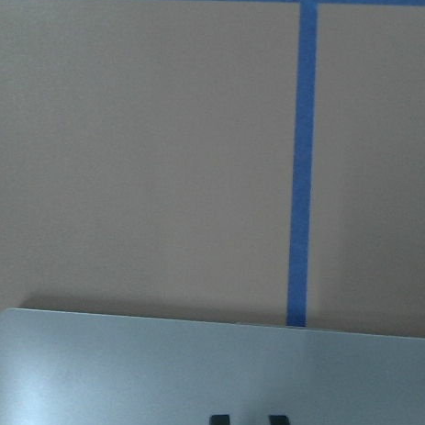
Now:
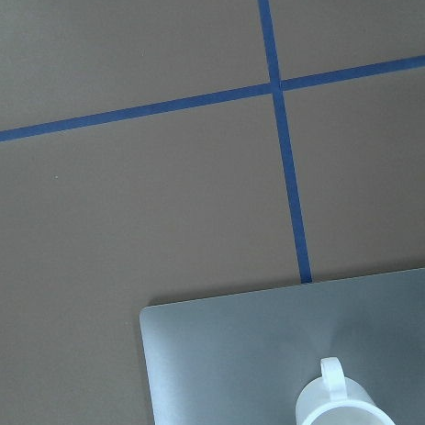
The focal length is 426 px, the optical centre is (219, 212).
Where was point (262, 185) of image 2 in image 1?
[253, 147]
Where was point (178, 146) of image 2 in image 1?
[131, 56]
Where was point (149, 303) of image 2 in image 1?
[22, 303]
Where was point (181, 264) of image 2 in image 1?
[90, 249]
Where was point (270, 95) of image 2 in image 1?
[296, 7]
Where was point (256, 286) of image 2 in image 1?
[206, 313]
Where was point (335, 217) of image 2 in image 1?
[363, 223]
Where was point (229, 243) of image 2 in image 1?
[178, 231]
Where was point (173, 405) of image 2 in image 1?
out of view
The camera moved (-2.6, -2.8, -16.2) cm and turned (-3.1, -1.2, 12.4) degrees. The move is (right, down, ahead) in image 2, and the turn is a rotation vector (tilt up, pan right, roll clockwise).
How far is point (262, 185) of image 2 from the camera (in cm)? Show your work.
In image 1: (253, 147)
Lens distortion: small
With the camera's turn undone = (253, 147) rotated by (3.1, 1.2, -12.4) degrees = (245, 116)
Parallax in y = 116 − 185 = -69 px
Pixels from centre = 116 − 212 = -96 px
Depth = (focal length × move down − pixels from centre × move ahead) ÷ parallax = (426 × (-2.8) − (-96) × (-16.2)) ÷ (-69) = (-1192.8 − 1555.2) ÷ (-69) = -2748 ÷ (-69) = 39.8 cm
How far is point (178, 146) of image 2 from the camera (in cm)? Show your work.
In image 1: (131, 56)
Lens distortion: small
With the camera's turn undone = (131, 56) rotated by (3.1, 1.2, -12.4) degrees = (104, 52)
Parallax in y = 52 − 146 = -94 px
Pixels from centre = 52 − 212 = -160 px
Depth = (focal length × move down − pixels from centre × move ahead) ÷ parallax = (426 × (-2.8) − (-160) × (-16.2)) ÷ (-94) = (-1192.8 − 2592) ÷ (-94) = -3784.8 ÷ (-94) = 40.3 cm
